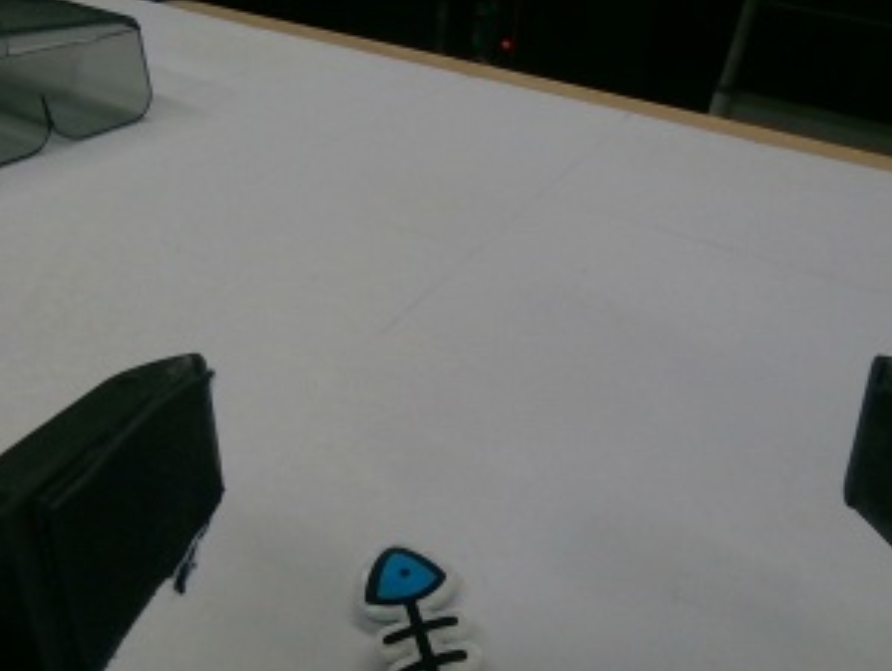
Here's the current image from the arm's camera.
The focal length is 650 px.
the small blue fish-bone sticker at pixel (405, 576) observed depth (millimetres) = 143
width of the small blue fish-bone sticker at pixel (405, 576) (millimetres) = 16
